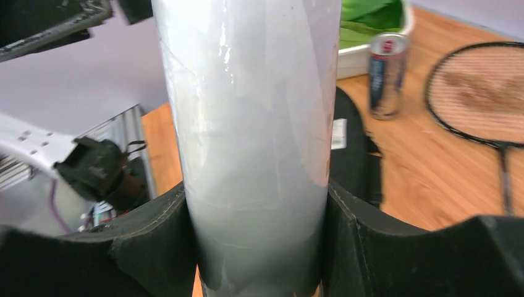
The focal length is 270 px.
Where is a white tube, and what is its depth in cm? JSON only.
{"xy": [249, 49], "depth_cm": 6.4}
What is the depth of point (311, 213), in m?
0.091
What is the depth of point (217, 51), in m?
0.065
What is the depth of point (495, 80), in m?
0.428
